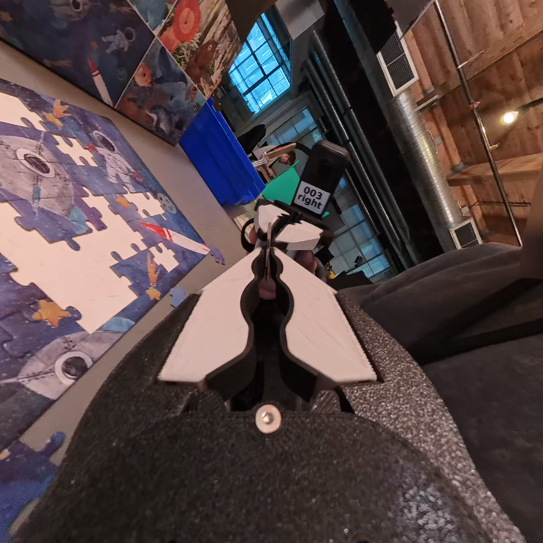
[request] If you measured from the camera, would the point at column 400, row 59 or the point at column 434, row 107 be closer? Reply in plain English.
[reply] Pretty sure it's the point at column 400, row 59.
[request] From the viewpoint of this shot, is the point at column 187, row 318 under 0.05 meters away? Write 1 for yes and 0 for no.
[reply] 0
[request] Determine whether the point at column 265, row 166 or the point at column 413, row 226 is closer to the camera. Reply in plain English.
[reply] The point at column 265, row 166 is in front.
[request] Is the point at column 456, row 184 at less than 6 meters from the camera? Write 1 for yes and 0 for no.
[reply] 1
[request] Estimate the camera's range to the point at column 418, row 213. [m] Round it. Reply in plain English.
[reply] Close to 4.3 meters.
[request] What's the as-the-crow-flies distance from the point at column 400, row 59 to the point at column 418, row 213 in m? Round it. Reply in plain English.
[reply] It's about 2.4 meters.
